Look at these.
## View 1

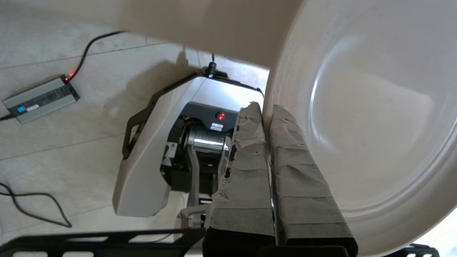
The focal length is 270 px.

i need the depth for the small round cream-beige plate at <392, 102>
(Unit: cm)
16.9

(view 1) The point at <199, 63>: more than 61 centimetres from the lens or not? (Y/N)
Y

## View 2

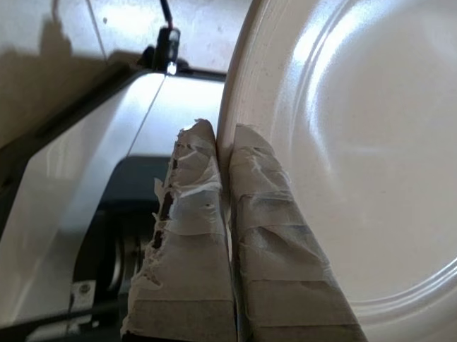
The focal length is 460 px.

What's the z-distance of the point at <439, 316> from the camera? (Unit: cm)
19.7

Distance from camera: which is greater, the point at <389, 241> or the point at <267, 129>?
point at <389, 241>

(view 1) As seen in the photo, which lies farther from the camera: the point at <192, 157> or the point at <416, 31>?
point at <192, 157>

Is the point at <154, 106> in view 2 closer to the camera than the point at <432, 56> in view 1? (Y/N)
N

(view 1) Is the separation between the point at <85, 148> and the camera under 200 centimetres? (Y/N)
Y

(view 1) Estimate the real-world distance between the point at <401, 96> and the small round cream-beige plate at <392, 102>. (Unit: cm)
0.8

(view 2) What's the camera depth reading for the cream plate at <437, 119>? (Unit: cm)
18.3

